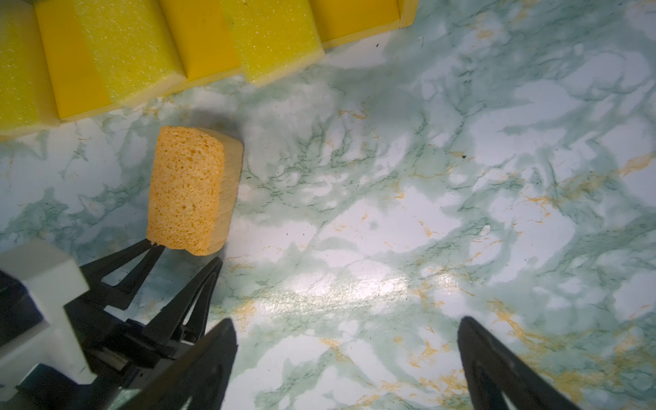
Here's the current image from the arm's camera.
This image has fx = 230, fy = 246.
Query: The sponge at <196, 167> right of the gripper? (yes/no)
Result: No
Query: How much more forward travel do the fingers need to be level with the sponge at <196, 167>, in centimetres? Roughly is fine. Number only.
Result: 14
